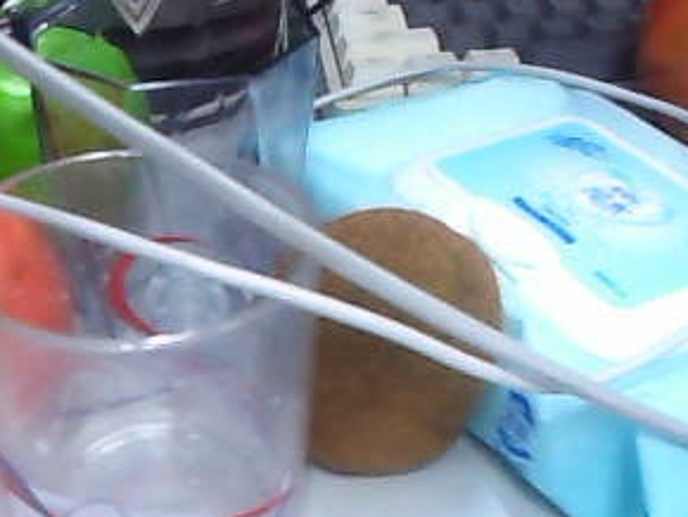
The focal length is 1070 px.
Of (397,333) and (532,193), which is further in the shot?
(532,193)

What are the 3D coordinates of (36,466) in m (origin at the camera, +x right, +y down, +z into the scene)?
(-0.064, 0.043, 0.219)

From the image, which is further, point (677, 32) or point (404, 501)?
point (677, 32)

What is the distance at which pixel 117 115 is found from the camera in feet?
0.649

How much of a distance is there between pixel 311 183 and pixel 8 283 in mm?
136

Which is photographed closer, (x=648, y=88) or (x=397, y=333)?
(x=397, y=333)

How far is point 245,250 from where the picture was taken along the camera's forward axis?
0.251 m

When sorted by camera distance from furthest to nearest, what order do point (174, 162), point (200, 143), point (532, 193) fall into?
point (532, 193), point (200, 143), point (174, 162)

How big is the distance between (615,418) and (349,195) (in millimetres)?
124

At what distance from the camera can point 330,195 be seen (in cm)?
35.2

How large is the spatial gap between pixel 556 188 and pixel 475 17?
0.148m

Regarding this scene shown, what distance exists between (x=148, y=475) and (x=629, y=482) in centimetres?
11.7

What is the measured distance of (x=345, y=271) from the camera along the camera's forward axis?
8.72 inches

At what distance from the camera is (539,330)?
0.946 feet

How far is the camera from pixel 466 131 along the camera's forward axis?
1.229ft

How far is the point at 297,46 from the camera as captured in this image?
0.281 m

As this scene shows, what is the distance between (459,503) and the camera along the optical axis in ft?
0.950

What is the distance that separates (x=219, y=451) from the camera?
0.219 meters

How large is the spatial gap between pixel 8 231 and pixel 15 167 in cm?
8.7

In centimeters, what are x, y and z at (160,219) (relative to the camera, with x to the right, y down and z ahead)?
(-4.5, -1.0, 26.0)

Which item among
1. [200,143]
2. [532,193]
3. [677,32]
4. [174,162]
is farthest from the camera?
[677,32]

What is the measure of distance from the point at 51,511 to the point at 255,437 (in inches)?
1.86

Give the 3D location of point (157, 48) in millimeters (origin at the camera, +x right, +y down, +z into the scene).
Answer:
(-79, -89, 459)
